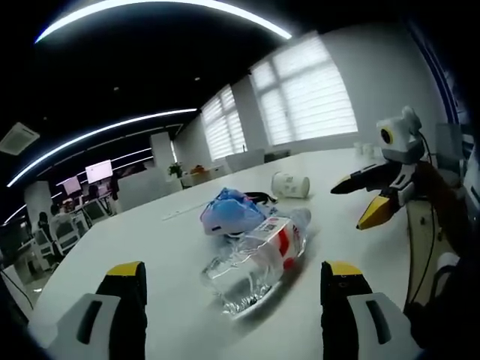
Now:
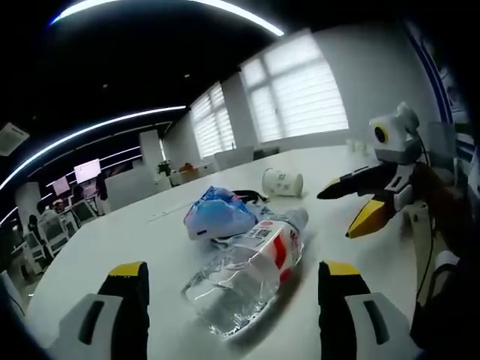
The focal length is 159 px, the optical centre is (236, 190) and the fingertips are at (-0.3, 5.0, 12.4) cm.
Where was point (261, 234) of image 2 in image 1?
[268, 228]
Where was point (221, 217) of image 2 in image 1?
[234, 215]
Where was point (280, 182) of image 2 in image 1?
[288, 185]
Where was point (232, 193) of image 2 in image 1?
[243, 195]
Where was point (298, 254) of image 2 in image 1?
[300, 247]
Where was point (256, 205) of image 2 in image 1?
[265, 205]
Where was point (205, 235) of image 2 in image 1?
[219, 231]
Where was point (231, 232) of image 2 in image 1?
[242, 229]
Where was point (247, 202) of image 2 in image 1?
[258, 202]
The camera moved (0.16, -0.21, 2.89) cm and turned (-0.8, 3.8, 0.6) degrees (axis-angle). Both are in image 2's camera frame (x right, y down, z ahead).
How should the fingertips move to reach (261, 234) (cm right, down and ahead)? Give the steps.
Match in image 1: (268, 228)
Lens distortion: small
With the camera's turn undone = (268, 228) rotated by (0.8, -3.8, -0.6) degrees = (257, 225)
Disparity in y = 225 - 234 = -9 px, too small to triangulate
Estimated depth ~ 14.0 cm
Right of the camera = (x - centre x) * depth / focal length = (261 - 236) * 14.0 / 159 = 2.2 cm
Down from the camera = (y - centre y) * depth / focal length = (234 - 190) * 14.0 / 159 = 3.9 cm
From the fingertips = (right, down, depth) - fingertips = (2.2, 3.9, 14.0) - (-0.3, 5.0, 12.4) = (2.5, -1.1, 1.6) cm
Between the fingers? no
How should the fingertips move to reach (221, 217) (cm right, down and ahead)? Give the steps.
Match in image 1: (234, 215)
Lens distortion: small
With the camera's turn undone = (234, 215) rotated by (0.8, -3.8, -0.6) degrees = (224, 213)
Disparity in y = 213 - 217 = -4 px, too small to triangulate
Estimated depth ~ 21.9 cm
Right of the camera = (x - centre x) * depth / focal length = (221 - 236) * 21.9 / 159 = -2.1 cm
Down from the camera = (y - centre y) * depth / focal length = (217 - 190) * 21.9 / 159 = 3.7 cm
From the fingertips = (right, down, depth) - fingertips = (-2.1, 3.7, 21.9) - (-0.3, 5.0, 12.4) = (-1.8, -1.3, 9.5) cm
Between the fingers? no
